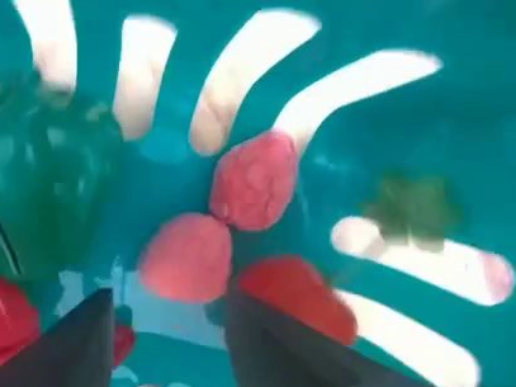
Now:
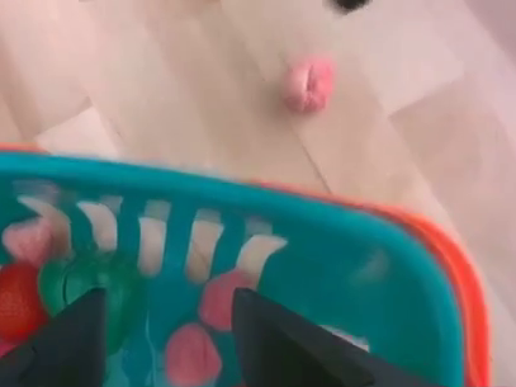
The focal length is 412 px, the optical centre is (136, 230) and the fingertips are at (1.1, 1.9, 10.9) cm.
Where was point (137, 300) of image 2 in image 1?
[117, 178]
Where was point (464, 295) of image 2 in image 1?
out of view
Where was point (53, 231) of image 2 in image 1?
out of view
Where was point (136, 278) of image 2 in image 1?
[115, 141]
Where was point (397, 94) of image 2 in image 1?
out of view
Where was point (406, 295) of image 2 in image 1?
out of view
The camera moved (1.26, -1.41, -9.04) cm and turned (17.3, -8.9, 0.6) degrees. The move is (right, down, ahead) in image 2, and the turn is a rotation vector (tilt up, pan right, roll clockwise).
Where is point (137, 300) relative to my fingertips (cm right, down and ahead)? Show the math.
In image 1: (117, 178)
Lens distortion: small
Corrected for the turn = (117, 178) rotated by (-17.3, 8.9, -0.6) degrees = (182, 304)
Disparity in x = 182 - 137 = 45 px
Pixels from centre = 182 - 136 = 46 px
Depth = (focal length * move right - pixels from centre * move ahead) / disparity = (412 * 1.26 - 46 * (-9.04)) / 45 = (519.12 - (-415.84)) / 45 = 934.96 / 45 = 20.8 cm
Right of the camera = (x - centre x) * depth / focal length = (137 - 136) * 20.8 / 412 = 0.1 cm
Down from the camera = (y - centre y) * depth / focal length = (300 - 230) * 20.8 / 412 = 3.5 cm
Offset = (right, down, depth) - fingertips = (0.1, 3.5, 20.8) - (1.1, 1.9, 10.9) = (-1.0, 1.6, 9.9) cm
Between the fingers? no
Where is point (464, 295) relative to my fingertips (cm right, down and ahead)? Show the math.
In image 1: out of view, so can't triangulate
Depth: about 12.9 cm
Right of the camera = (x - centre x) * depth / focal length = (464 - 136) * 12.9 / 412 = 10.3 cm
Down from the camera = (y - centre y) * depth / focal length = (295 - 230) * 12.9 / 412 = 2.0 cm
Offset = (right, down, depth) - fingertips = (10.3, 2.0, 12.9) - (1.1, 1.9, 10.9) = (9.2, 0.1, 2.0) cm
Between the fingers? no
